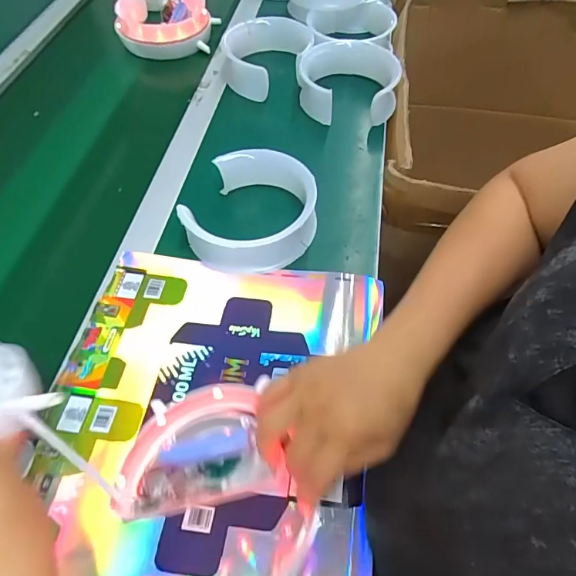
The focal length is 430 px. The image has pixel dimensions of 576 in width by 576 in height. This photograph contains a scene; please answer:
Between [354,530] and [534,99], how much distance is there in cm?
94.7

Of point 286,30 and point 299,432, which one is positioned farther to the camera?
point 286,30

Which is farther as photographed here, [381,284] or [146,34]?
[146,34]

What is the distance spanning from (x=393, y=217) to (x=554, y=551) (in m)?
0.423

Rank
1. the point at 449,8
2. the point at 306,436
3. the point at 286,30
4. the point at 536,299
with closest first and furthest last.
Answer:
the point at 536,299, the point at 306,436, the point at 286,30, the point at 449,8

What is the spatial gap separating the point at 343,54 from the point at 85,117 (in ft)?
1.434

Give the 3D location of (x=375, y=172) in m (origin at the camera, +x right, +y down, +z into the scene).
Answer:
(0.113, -0.149, 0.545)

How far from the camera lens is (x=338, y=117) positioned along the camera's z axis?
614 millimetres

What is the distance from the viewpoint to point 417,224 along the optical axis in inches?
20.99

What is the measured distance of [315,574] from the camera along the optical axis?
0.316 meters

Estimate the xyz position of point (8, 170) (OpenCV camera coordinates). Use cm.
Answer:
(-41.2, -17.5, 65.9)

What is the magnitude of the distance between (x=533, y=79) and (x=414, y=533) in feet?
3.057

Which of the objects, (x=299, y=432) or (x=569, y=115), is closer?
(x=299, y=432)

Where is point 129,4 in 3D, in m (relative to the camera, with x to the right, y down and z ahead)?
(-0.263, -0.474, 0.724)

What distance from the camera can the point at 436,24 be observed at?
777 millimetres

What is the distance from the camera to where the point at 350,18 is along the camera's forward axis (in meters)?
0.687

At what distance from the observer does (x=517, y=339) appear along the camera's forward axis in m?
0.233

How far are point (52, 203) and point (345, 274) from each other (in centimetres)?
51.9

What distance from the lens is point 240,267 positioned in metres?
0.468

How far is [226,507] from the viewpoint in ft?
1.138

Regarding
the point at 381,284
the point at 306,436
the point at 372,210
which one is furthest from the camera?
the point at 372,210

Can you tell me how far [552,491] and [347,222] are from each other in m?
0.358

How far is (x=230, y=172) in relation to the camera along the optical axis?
19.98 inches
